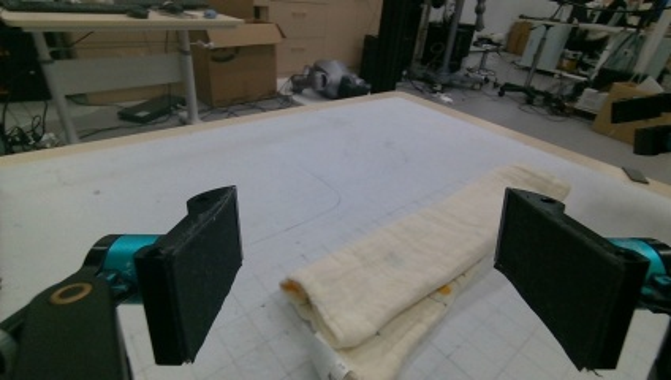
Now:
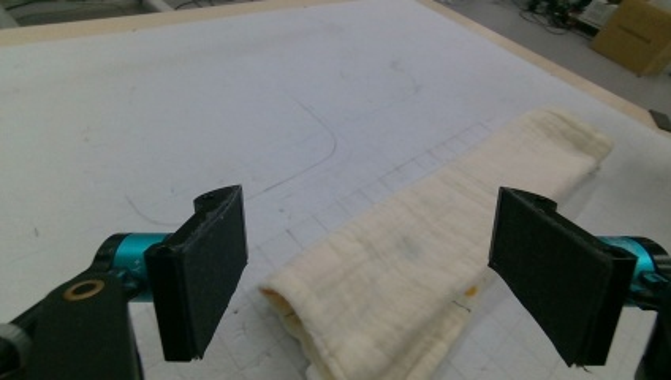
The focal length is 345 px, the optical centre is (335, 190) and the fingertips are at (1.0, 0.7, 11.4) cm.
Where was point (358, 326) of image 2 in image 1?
[353, 309]
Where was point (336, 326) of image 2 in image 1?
[335, 305]
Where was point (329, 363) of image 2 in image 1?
[330, 324]
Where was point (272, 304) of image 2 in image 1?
[291, 298]
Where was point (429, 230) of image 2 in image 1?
[410, 247]
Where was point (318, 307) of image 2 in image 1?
[322, 289]
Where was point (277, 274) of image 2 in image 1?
[293, 270]
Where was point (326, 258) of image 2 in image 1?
[329, 263]
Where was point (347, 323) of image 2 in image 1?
[345, 307]
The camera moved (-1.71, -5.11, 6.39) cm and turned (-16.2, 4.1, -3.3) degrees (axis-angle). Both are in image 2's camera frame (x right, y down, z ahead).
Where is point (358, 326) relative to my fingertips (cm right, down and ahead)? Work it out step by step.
Same point in image 1: (353, 309)
Lens distortion: small
Without the rotation = (353, 309) rotated by (16.2, -4.1, 3.3) degrees = (324, 207)
Parallax in y = 207 - 326 = -119 px
Pixels from centre = 207 - 190 = 17 px
Depth = (focal length × move down - pixels from centre × move ahead) / parallax = (345 × (-5.11) - 17 × 6.39) / (-119) = (-1762.95 - 108.63) / (-119) = -1871.58 / (-119) = 15.7 cm
Right of the camera = (x - centre x) × depth / focal length = (358 - 335) × 15.7 / 345 = 1.0 cm
Down from the camera = (y - centre y) × depth / focal length = (326 - 190) × 15.7 / 345 = 6.2 cm
Offset = (right, down, depth) - fingertips = (1.0, 6.2, 15.7) - (1.0, 0.7, 11.4) = (0.0, 5.5, 4.3) cm
If I closed now, would that point be between the fingertips? no
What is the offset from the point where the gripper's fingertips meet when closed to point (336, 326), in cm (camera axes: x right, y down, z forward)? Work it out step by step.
Same point in image 1: (335, 305)
Lens distortion: small
Without the rotation = (335, 305) rotated by (16.2, -4.1, 3.3) degrees = (307, 203)
Parallax in y = 203 - 326 = -123 px
Pixels from centre = 203 - 190 = 13 px
Depth = (focal length × move down - pixels from centre × move ahead) / parallax = (345 × (-5.11) - 13 × 6.39) / (-123) = (-1762.95 - 83.07) / (-123) = -1846.02 / (-123) = 15.0 cm
Right of the camera = (x - centre x) × depth / focal length = (336 - 335) × 15.0 / 345 = 0.0 cm
Down from the camera = (y - centre y) × depth / focal length = (326 - 190) × 15.0 / 345 = 5.9 cm
Offset = (right, down, depth) - fingertips = (0.0, 5.9, 15.0) - (1.0, 0.7, 11.4) = (-1.0, 5.2, 3.6) cm
If I closed now, would that point be between the fingertips? no
